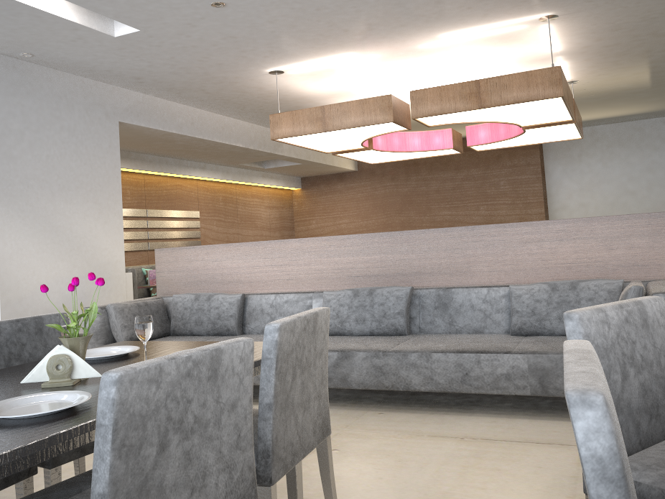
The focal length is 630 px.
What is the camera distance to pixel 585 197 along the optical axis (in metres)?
9.75

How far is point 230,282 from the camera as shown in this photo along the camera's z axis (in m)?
4.93

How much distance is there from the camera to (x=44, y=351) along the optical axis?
7.34 feet

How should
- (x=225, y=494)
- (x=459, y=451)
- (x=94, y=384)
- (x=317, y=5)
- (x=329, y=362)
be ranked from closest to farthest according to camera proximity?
(x=225, y=494) → (x=94, y=384) → (x=459, y=451) → (x=329, y=362) → (x=317, y=5)

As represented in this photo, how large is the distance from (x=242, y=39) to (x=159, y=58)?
0.78 meters

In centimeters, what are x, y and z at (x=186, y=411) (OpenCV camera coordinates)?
(-27, 29, 118)

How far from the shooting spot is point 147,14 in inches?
157

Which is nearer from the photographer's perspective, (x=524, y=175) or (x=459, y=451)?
(x=459, y=451)

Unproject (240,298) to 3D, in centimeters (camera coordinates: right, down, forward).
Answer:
(-67, 35, 462)

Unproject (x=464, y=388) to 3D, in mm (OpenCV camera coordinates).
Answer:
(689, 720, 3366)

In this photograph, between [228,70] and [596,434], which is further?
[228,70]

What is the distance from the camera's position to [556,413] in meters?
3.36

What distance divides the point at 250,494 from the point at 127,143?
6.01 m

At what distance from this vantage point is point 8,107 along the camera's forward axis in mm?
4613

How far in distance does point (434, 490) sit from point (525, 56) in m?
4.26

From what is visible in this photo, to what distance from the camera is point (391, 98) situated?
5038 millimetres

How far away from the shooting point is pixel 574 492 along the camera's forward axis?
2.35 meters

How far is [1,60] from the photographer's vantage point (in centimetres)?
457

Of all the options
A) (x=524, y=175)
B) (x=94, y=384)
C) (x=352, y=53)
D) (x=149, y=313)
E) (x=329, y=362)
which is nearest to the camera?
(x=94, y=384)

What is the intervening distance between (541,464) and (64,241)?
3.94 m

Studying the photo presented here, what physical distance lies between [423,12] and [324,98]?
2.49 metres

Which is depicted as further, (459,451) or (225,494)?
(459,451)

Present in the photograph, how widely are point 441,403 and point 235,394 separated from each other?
2.60 m
